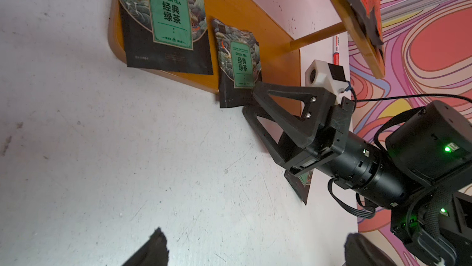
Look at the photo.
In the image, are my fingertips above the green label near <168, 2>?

no

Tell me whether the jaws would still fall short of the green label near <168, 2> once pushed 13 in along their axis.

no

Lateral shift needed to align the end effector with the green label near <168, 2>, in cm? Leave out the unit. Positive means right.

-7.5

